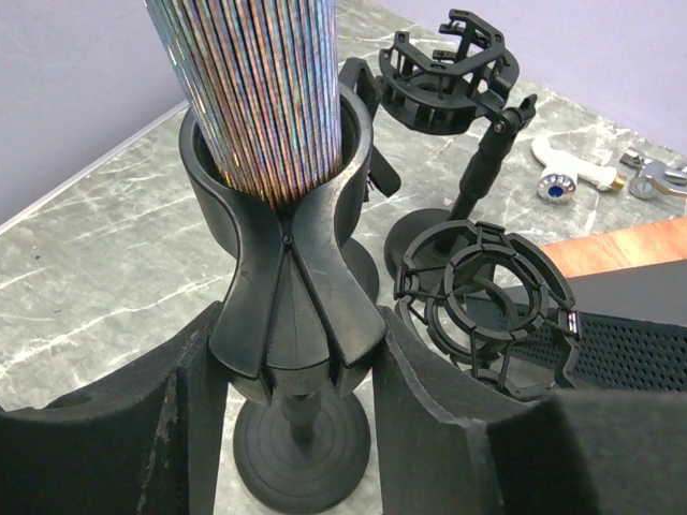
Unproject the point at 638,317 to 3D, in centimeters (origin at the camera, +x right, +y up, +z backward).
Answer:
(15.0, -3.0, -24.4)

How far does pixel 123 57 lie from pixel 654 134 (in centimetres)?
65.6

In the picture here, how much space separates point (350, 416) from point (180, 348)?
0.989 feet

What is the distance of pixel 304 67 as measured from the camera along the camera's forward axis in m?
0.096

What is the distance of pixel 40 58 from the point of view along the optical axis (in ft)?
1.391

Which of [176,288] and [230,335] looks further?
[176,288]

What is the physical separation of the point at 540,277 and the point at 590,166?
38.5 centimetres

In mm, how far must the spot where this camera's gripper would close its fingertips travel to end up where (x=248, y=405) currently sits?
260

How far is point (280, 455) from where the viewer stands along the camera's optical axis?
35.7 centimetres

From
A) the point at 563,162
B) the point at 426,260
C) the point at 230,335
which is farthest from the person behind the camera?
the point at 563,162

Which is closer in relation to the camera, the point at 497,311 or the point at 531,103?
the point at 497,311

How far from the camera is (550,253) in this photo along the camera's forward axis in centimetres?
49.0

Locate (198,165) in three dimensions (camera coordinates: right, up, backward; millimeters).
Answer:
(-39, 25, -123)

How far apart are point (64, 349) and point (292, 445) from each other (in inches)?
8.55

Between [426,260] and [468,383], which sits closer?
[468,383]

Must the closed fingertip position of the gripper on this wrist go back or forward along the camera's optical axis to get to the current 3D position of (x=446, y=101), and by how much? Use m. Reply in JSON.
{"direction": "forward", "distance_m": 0.177}

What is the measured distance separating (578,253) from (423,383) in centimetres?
46.9

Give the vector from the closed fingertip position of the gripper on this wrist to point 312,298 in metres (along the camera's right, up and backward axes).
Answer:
(0.006, 0.008, 0.036)

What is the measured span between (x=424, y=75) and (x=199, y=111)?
26.5cm

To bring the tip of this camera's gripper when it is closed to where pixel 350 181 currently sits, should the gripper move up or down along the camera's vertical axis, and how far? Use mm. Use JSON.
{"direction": "up", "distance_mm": 38}

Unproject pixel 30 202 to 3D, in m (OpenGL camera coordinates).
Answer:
(-0.347, 0.061, -0.496)

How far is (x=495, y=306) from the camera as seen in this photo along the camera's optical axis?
0.261 m

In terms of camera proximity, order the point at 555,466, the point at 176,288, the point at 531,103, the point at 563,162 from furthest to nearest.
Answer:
the point at 563,162
the point at 176,288
the point at 531,103
the point at 555,466

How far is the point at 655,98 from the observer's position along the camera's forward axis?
0.588 meters

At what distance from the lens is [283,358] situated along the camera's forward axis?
0.354 ft

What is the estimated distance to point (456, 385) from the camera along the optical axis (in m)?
0.083

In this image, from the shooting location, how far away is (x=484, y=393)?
8.0 cm
